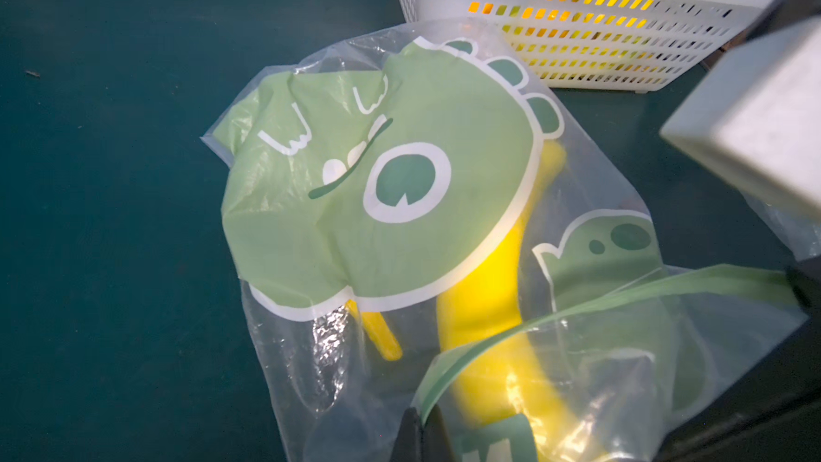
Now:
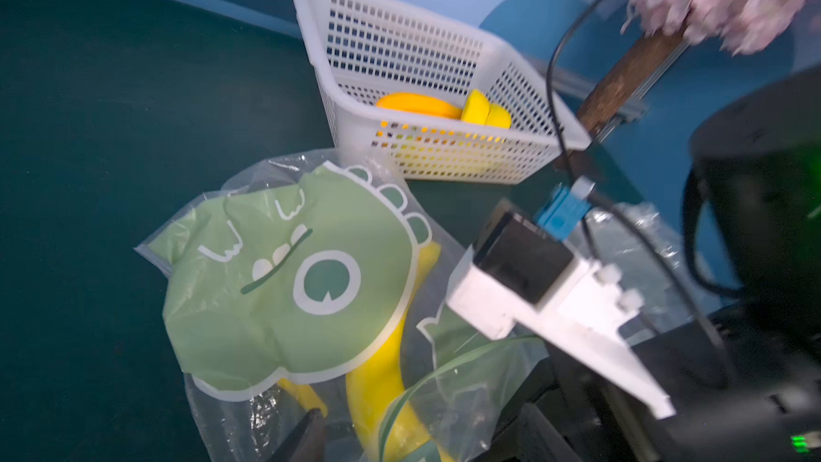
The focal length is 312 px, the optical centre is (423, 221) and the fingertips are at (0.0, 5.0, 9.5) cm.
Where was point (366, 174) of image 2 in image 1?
[470, 45]
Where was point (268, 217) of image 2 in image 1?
[344, 108]
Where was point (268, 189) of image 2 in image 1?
[344, 71]
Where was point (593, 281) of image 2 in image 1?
out of view
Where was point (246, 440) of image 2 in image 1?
[307, 369]
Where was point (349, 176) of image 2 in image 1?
[447, 50]
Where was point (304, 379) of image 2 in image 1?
[374, 305]
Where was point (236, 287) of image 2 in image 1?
[303, 188]
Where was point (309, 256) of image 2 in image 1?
[387, 150]
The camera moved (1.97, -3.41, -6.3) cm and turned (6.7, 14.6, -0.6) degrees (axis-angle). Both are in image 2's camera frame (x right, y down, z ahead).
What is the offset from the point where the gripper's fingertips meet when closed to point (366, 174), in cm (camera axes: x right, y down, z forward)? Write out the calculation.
In image 1: (470, 45)
Lens distortion: small
Corrected for the turn = (470, 45) rotated by (-6.7, -14.6, 0.6) degrees = (391, 91)
Parallax in y = 91 - 174 = -83 px
Pixels from centre = 91 - 221 = -130 px
Depth = (focal length * move down - pixels from centre * move ahead) / parallax = (312 * (-3.41) - (-130) * (-6.3)) / (-83) = (-1063.92 - 819) / (-83) = -1882.92 / (-83) = 22.7 cm
Right of the camera ~ -4.1 cm
Down from the camera ~ -3.2 cm
From the fingertips = (right, down, depth) - fingertips = (-4.1, -3.2, 22.7) - (0.0, 5.0, 9.5) = (-4.1, -8.2, 13.2) cm
Between the fingers? no
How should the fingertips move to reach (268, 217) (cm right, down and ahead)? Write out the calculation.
In image 1: (344, 108)
Lens distortion: small
Corrected for the turn = (344, 108) rotated by (-6.7, -14.6, 0.6) degrees = (257, 137)
Parallax in y = 137 - 217 = -80 px
Pixels from centre = 137 - 221 = -84 px
Depth = (focal length * move down - pixels from centre * move ahead) / parallax = (312 * (-3.41) - (-84) * (-6.3)) / (-80) = (-1063.92 - 529.2) / (-80) = -1593.12 / (-80) = 19.9 cm
Right of the camera = (x - centre x) * depth / focal length = (268 - 423) * 19.9 / 312 = -9.9 cm
Down from the camera = (y - centre y) * depth / focal length = (217 - 221) * 19.9 / 312 = -0.3 cm
From the fingertips = (right, down, depth) - fingertips = (-9.9, -0.3, 19.9) - (0.0, 5.0, 9.5) = (-9.9, -5.3, 10.4) cm
Between the fingers? no
